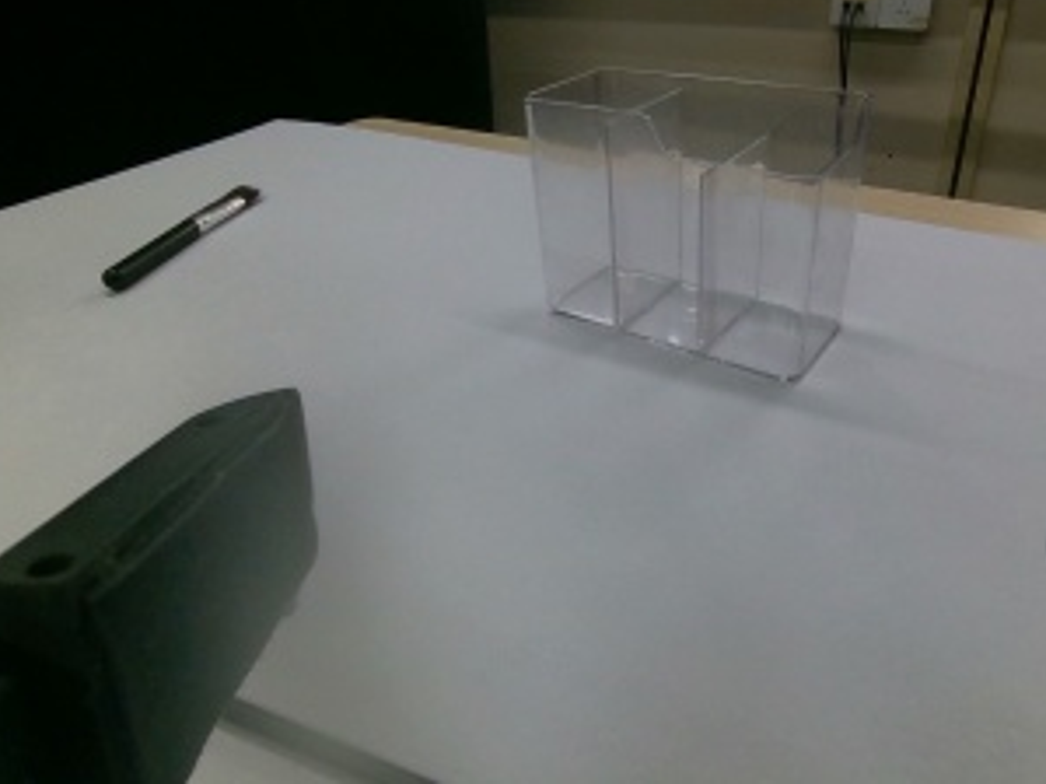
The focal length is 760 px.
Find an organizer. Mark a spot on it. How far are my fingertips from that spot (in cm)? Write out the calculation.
Where the fingertips would meet: pixel (670, 407), depth ≈ 11.2 cm
Organizer: pixel (697, 169), depth ≈ 27.7 cm
Ahead = object depth − fingertip depth = 27.7 − 11.2 = 16.5 cm
Right of the fingertips ≈ 2.3 cm
Down from the fingertips ≈ -7.7 cm
Total distance = √(ahead² + right² + down²) = √(16.5² + 2.3² + (-7.7)²) = 18.4 cm
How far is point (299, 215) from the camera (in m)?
0.49
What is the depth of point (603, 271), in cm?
32.8
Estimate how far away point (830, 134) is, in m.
0.30
